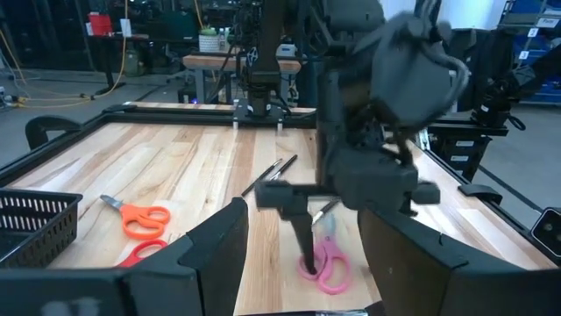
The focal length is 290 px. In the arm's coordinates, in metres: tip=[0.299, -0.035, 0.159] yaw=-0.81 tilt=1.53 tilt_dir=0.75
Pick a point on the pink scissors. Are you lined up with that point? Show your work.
Pink scissors: at (328, 253)
Going straight down, the gripper lands: below the picture
Offset right in the picture ≈ 0.051 m
Offset up in the picture ≈ 0.168 m
Picture right, in the arm's axes = (cos(yaw), sin(yaw)) = (cos(-0.81), sin(-0.81)) = (0.689, -0.724)
Picture up, in the arm's axes = (-sin(yaw), cos(yaw)) = (0.724, 0.689)
Move = offset right × picture right + offset up × picture up = 0.051 × (0.689, -0.724) + 0.168 × (0.724, 0.689) = (0.157, 0.079) m
Target = tip + move = (0.299, -0.035) + (0.157, 0.079) = (0.456, 0.044) m
Distance to move = √(0.157² + 0.079²) = 0.176 m
Lined up (within 0.02 m)? 0.176 ≥ 0.02, so no
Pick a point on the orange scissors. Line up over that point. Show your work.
Orange scissors: at (137, 214)
Going straight down, the gripper lands: below the picture
Offset right in the picture ≈ -0.190 m
Offset up in the picture ≈ 0.217 m
Picture right, in the arm's axes = (cos(yaw), sin(yaw)) = (cos(-0.81), sin(-0.81)) = (0.689, -0.724)
Picture up, in the arm's axes = (-sin(yaw), cos(yaw)) = (0.724, 0.689)
Move = offset right × picture right + offset up × picture up = -0.190 × (0.689, -0.724) + 0.217 × (0.724, 0.689) = (0.026, 0.287) m
Target = tip + move = (0.299, -0.035) + (0.026, 0.287) = (0.325, 0.252) m
Distance to move = √(0.026² + 0.287²) = 0.288 m
Already lined up (within 0.02 m)? 0.288 ≥ 0.02, so no
